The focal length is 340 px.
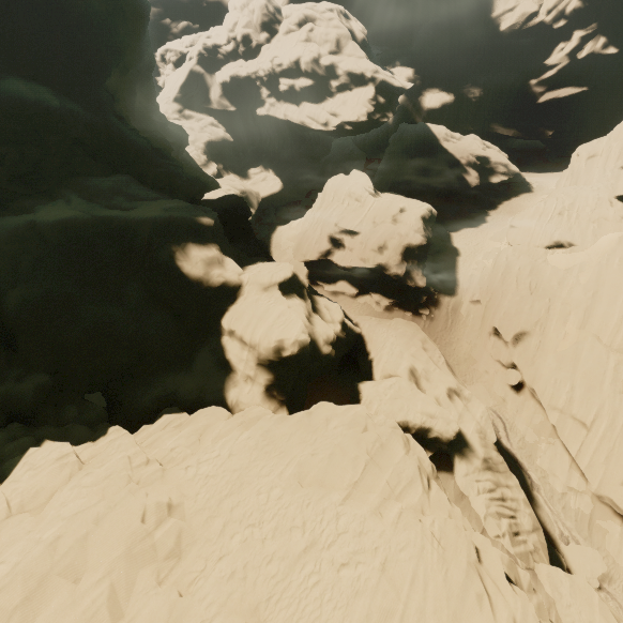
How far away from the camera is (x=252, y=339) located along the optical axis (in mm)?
21919

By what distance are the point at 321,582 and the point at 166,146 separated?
37315mm

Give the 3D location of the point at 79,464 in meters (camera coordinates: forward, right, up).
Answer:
(14.28, -9.76, -6.40)

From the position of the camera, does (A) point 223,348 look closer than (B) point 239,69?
Yes

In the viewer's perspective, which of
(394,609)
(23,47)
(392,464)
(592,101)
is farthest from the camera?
(592,101)

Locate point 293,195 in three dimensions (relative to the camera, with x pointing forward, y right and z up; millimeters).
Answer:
(56291, -2989, 19261)

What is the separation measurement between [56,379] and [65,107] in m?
20.4

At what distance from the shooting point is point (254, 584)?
12038mm

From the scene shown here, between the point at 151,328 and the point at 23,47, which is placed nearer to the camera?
the point at 151,328

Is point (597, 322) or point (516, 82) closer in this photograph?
point (597, 322)

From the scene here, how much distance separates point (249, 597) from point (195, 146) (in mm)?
54054

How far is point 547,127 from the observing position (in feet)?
222

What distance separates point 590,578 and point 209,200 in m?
41.2

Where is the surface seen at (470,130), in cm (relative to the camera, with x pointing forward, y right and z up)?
(7192, 3320, 3807)

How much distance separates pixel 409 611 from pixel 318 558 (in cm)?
331

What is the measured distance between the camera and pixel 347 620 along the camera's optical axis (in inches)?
444

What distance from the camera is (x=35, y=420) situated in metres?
17.8

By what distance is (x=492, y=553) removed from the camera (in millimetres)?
14325

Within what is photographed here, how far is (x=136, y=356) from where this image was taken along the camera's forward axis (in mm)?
21579

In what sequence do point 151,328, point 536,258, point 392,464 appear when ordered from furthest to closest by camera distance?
point 536,258 → point 151,328 → point 392,464

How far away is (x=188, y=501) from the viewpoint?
13.8 metres

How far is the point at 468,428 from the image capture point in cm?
2349

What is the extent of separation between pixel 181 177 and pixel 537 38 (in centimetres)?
7654
